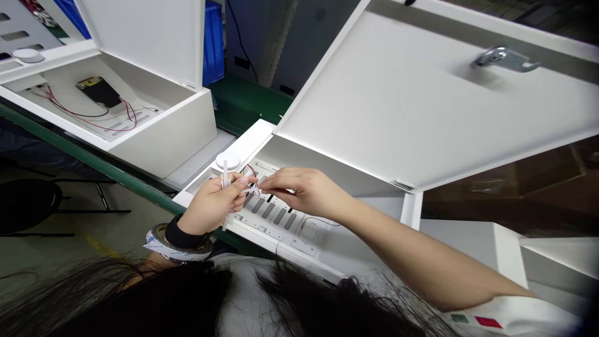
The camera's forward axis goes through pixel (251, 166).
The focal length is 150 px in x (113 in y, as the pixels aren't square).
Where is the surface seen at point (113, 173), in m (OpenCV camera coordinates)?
(-0.455, 0.029, 0.486)

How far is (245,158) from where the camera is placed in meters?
0.301

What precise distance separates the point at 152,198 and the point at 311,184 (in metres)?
0.507

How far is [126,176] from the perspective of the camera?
0.492 metres

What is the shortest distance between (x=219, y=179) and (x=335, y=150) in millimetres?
274

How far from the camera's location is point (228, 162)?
281 mm

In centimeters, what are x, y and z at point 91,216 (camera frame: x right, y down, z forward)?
(-122.8, 50.9, 113.3)

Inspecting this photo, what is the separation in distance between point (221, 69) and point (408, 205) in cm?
96.8

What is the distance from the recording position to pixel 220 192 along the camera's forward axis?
20.3 centimetres

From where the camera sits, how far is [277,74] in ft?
2.757

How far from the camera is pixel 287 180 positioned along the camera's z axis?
0.630ft

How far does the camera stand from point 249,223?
0.465m

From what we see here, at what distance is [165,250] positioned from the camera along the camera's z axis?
0.173 meters

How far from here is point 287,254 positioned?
235 mm

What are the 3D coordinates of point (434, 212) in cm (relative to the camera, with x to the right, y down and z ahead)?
(72.9, 24.1, 58.5)
